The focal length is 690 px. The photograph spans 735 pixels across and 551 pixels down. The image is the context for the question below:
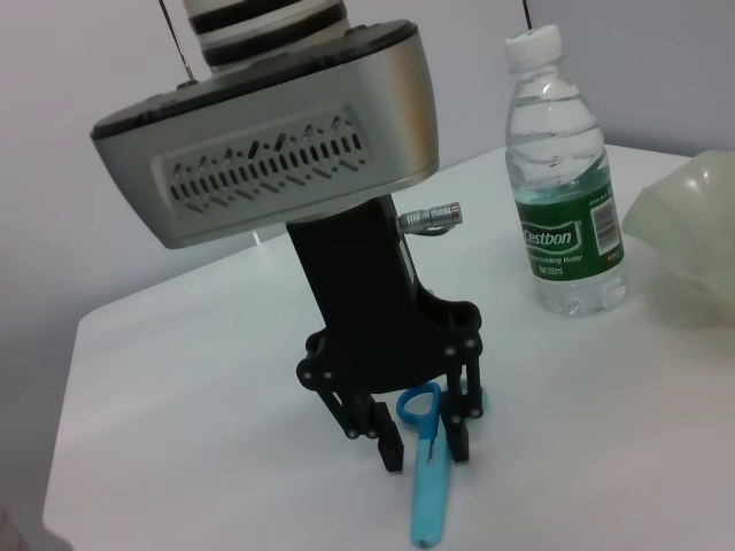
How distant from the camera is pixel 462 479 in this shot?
34.7 centimetres

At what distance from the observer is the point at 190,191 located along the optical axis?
0.231 metres

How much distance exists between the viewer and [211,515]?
38.0 cm

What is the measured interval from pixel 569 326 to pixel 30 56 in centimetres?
58.8

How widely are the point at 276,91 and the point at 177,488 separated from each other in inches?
11.24

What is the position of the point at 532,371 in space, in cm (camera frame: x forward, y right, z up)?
(41.3, 9.3, -5.6)

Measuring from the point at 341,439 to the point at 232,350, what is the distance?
0.621 ft

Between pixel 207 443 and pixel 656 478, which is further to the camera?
pixel 207 443

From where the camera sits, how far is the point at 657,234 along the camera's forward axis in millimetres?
427

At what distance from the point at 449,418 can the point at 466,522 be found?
0.155ft

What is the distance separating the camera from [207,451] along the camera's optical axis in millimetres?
440

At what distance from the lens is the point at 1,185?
72.7 cm

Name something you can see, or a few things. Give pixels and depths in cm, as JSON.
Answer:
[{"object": "plain grey wall", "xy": [665, 69], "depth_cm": 66.2}]

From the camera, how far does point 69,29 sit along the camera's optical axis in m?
0.703

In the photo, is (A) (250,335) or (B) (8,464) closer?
(A) (250,335)

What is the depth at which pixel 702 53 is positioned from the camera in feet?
2.004

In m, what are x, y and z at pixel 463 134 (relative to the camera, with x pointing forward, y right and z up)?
(0.873, 0.111, 0.179)

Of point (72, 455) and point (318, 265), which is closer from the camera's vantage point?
point (318, 265)
